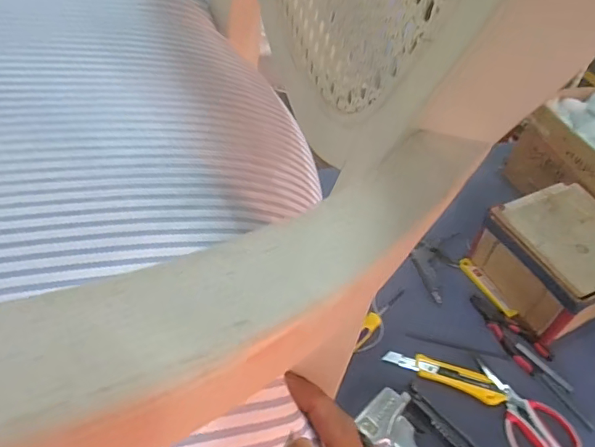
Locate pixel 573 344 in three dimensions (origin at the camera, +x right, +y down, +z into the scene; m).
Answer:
(0.489, 0.215, 0.838)

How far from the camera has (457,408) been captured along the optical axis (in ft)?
2.32

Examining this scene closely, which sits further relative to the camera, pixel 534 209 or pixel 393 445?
pixel 534 209

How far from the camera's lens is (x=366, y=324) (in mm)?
777

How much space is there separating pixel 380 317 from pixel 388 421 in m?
0.18

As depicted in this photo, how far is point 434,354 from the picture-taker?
768 millimetres

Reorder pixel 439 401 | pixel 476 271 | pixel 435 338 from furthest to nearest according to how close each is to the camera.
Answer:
pixel 476 271
pixel 435 338
pixel 439 401

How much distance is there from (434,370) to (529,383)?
0.15 meters

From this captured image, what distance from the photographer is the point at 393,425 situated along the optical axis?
2.139ft

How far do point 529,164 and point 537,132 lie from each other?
7.4 cm

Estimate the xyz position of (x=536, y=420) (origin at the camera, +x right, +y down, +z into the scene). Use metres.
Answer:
(0.355, 0.290, 0.704)

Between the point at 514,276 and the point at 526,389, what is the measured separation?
185mm

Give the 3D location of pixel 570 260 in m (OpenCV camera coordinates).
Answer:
(0.451, 0.062, 0.781)

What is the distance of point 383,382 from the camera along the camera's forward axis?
71.9 centimetres

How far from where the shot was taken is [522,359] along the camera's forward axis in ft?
2.52

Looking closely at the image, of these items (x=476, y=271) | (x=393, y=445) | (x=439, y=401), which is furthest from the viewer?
(x=476, y=271)

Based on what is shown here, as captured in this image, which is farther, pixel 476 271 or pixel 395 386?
pixel 476 271

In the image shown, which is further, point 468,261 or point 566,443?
point 468,261

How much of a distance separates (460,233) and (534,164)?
9.42 inches

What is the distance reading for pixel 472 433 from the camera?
68.2 centimetres

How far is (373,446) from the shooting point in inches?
25.21

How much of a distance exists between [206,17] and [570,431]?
727mm

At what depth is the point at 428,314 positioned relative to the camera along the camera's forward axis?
82.0 centimetres
